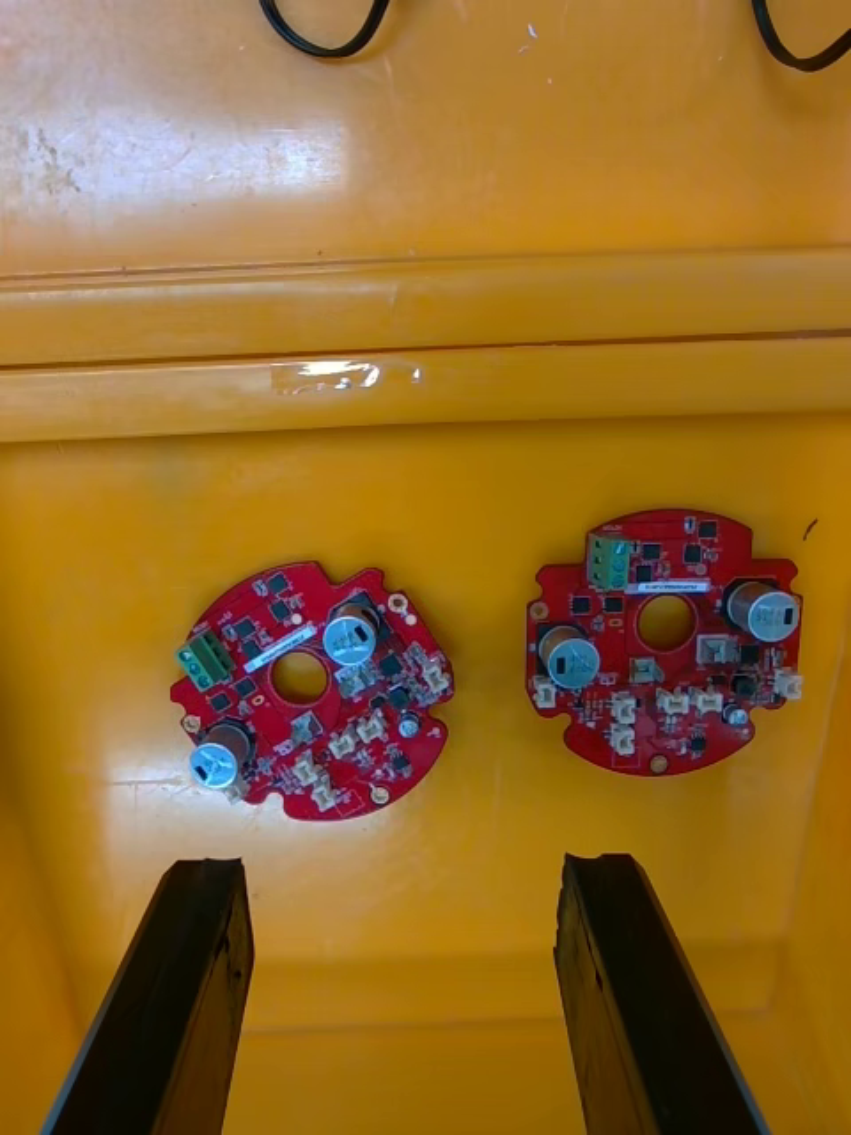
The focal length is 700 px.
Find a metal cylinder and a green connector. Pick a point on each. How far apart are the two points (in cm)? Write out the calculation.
Metal cylinder: pixel (763, 612), depth ≈ 21.1 cm
Green connector: pixel (204, 660), depth ≈ 22.2 cm
Difference in the image plane ≈ 17.4 cm
Depth difference = 22.2 − 21.1 = 1.1 cm
Distance = √(difference in the image plane² + depth difference²) = √(17.4² + 1.1²) = 17.4 cm
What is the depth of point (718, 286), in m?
0.14
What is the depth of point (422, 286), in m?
0.14
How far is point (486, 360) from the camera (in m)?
0.14
